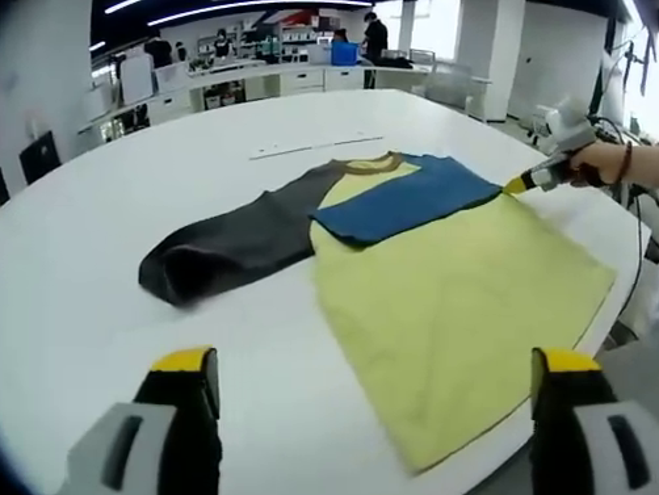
Along the camera's viewing axis, the tan ribbed collar at [361, 167] is 44.8cm out.
Comparing the spot at [175, 293] and the blue sleeve at [399, 196], the more distant object is the blue sleeve at [399, 196].
For the dark grey sleeve at [222, 248] versus the shirt at [465, 294], closer to the camera is the shirt.
The spot at [307, 41] is at a depth of 467.3cm.
The distance between the camera and the spot at [496, 405] comes out to 16.0cm.
